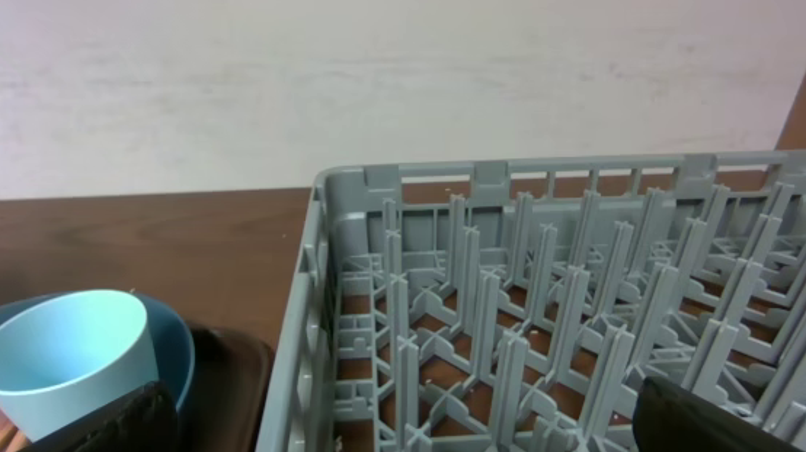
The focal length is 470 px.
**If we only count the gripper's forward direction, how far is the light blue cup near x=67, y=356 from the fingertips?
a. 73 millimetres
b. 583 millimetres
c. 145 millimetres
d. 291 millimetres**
c. 145 millimetres

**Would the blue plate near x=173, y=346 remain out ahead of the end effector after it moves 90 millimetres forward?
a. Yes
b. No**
a. Yes

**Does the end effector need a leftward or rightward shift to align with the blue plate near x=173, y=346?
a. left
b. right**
a. left

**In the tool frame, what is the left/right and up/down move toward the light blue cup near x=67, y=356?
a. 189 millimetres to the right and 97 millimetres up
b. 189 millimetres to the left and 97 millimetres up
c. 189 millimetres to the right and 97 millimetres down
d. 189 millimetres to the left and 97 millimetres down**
d. 189 millimetres to the left and 97 millimetres down

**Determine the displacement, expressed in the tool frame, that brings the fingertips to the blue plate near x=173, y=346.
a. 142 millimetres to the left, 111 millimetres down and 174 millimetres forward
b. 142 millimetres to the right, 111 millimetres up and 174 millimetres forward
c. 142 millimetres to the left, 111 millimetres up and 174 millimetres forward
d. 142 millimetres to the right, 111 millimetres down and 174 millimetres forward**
a. 142 millimetres to the left, 111 millimetres down and 174 millimetres forward

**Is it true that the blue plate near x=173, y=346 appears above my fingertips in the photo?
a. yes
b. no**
a. yes

